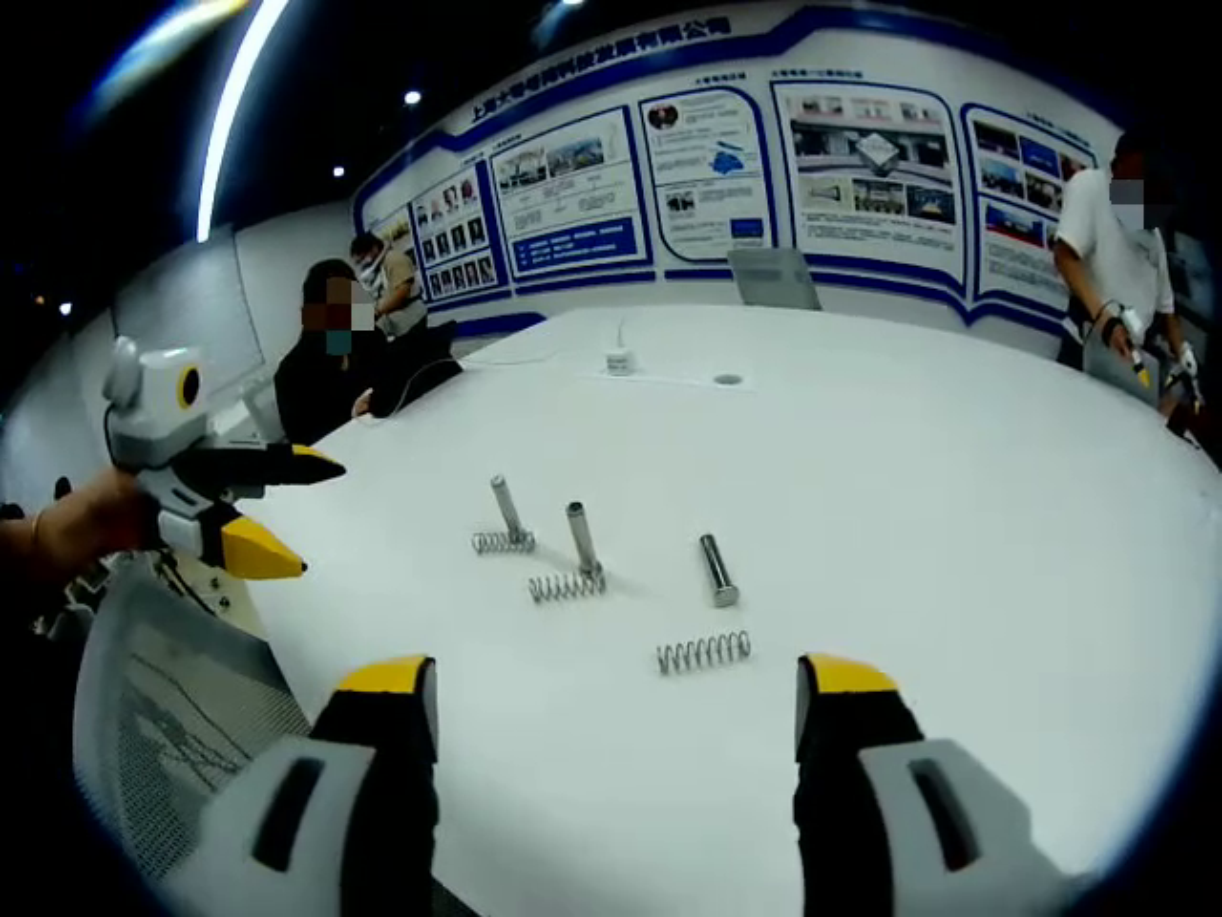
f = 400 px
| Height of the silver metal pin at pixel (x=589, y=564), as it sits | 56 mm. |
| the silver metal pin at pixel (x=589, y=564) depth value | 272 mm. |
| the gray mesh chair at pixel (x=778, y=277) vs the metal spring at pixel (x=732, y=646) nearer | The metal spring. |
